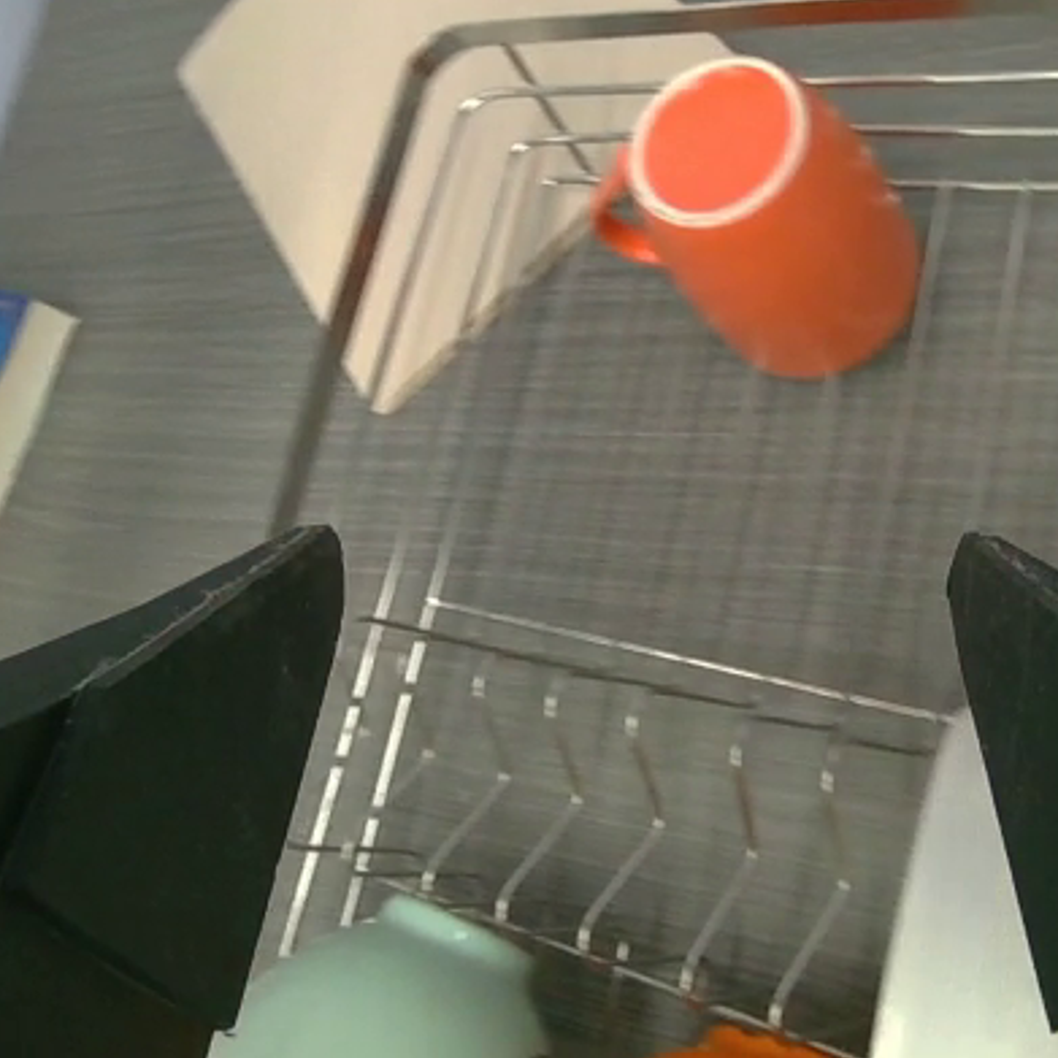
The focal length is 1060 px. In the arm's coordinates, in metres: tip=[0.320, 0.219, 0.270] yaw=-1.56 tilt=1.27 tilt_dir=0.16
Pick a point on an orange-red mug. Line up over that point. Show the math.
Orange-red mug: pixel (772, 217)
Spot straight below the gripper: (960, 724)
Gap right in the image ≈ -0.020 m
Gap up in the image ≈ 0.132 m
Image right, in the arm's axes = (cos(yaw), sin(yaw)) = (cos(-1.56), sin(-1.56)) = (0.011, -1.000)
Image up, in the arm's axes = (-sin(yaw), cos(yaw)) = (1.000, 0.011)
Move = gap right × image right + gap up × image up = -0.020 × (0.011, -1.000) + 0.132 × (1.000, 0.011) = (0.132, 0.021) m
Goal = tip + move = (0.320, 0.219) + (0.132, 0.021) = (0.452, 0.240) m
Length of the move = √(0.132² + 0.021²) = 0.134 m
Lined up to begin with (within 0.02 m)? 0.134 ≥ 0.02, so no
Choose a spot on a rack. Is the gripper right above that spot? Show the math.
Rack: pixel (645, 699)
Spot straight below the gripper: (960, 724)
Gap right in the image ≈ -0.119 m
Gap up in the image ≈ 0.013 m
Image right, in the arm's axes = (cos(yaw), sin(yaw)) = (cos(-1.56), sin(-1.56)) = (0.011, -1.000)
Image up, in the arm's axes = (-sin(yaw), cos(yaw)) = (1.000, 0.011)
Move = gap right × image right + gap up × image up = -0.119 × (0.011, -1.000) + 0.013 × (1.000, 0.011) = (0.012, 0.119) m
Goal = tip + move = (0.320, 0.219) + (0.012, 0.119) = (0.332, 0.338) m
Length of the move = √(0.012² + 0.119²) = 0.120 m
Lined up (within 0.02 m)? 0.120 ≥ 0.02, so no
